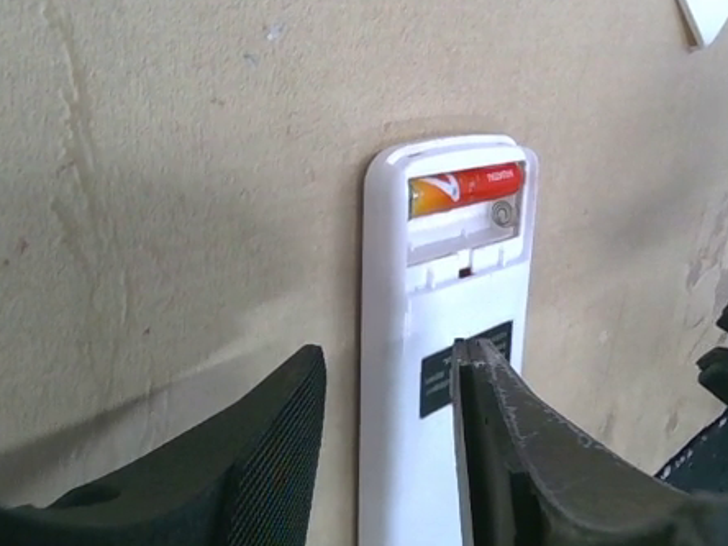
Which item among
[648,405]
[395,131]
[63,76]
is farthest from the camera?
[648,405]

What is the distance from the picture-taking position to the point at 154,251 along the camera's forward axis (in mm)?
143

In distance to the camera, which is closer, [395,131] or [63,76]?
[63,76]

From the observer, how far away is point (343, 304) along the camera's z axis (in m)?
0.18

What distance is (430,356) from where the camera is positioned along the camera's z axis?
0.18 meters

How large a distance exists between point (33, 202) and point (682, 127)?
246 millimetres

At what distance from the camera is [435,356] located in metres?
0.18

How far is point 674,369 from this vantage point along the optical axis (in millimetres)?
333

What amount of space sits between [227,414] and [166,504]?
34mm

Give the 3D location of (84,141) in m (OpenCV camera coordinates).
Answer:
(-0.049, -0.023, 0.128)

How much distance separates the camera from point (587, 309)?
0.26 metres

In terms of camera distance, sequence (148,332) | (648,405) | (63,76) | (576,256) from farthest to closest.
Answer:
(648,405) → (576,256) → (148,332) → (63,76)

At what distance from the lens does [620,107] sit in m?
0.24

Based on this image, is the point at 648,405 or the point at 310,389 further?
the point at 648,405

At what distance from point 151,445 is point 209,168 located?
59mm

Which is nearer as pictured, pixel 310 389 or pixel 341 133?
pixel 310 389

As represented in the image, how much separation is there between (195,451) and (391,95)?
0.351 ft

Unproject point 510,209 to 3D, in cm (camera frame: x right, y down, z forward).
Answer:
(4.0, -1.8, 18.9)

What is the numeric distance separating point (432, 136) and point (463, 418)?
85 millimetres

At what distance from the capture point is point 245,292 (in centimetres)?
15.9

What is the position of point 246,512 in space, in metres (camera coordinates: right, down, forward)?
(-0.013, 0.027, 0.084)

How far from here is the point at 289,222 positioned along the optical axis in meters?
0.16

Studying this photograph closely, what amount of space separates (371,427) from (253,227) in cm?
6.3
